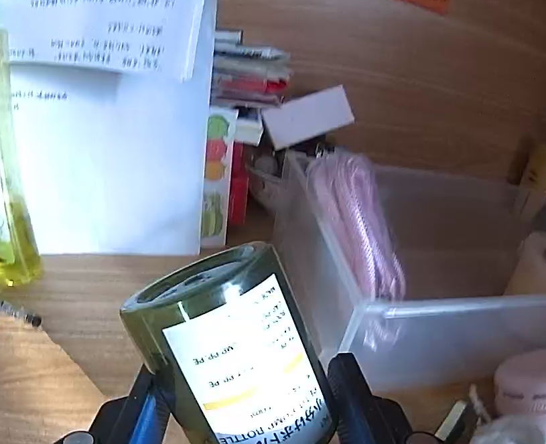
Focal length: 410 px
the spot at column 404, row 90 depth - 40.7 centimeters.
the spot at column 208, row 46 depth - 22.8 centimeters.
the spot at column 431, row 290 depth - 31.4 centimeters.
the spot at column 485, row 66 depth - 40.1 centimeters.
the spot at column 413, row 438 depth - 7.6 centimeters.
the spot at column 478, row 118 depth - 43.6 centimeters.
